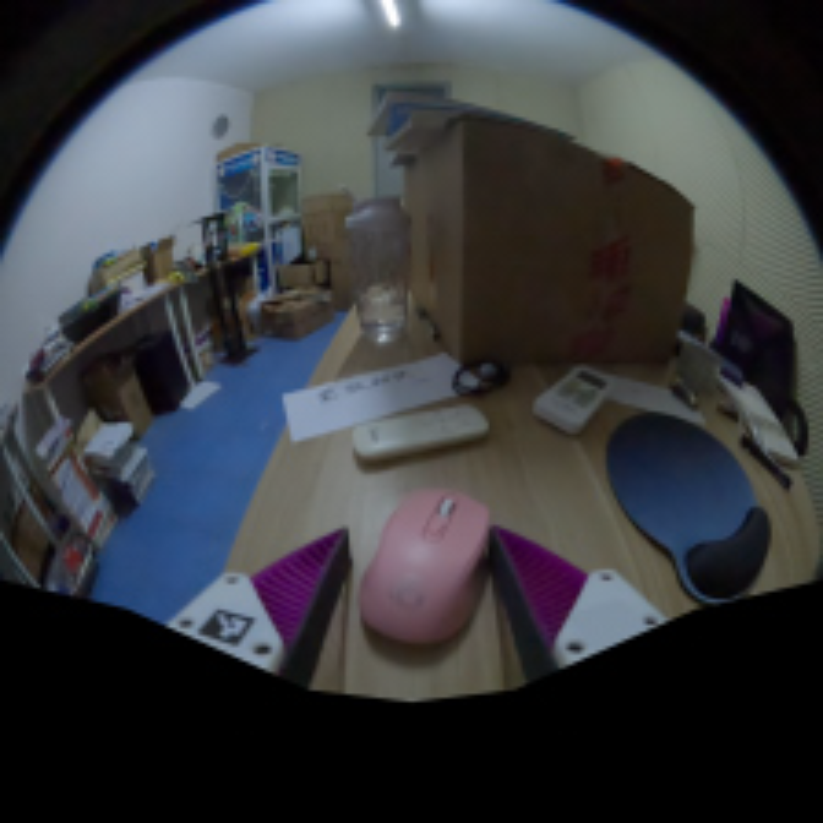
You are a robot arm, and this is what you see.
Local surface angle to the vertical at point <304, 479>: 90 deg
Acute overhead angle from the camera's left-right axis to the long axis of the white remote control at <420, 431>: 15 deg
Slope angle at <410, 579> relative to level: 21 deg
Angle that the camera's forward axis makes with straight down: 54 deg
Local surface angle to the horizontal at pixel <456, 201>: 89 deg
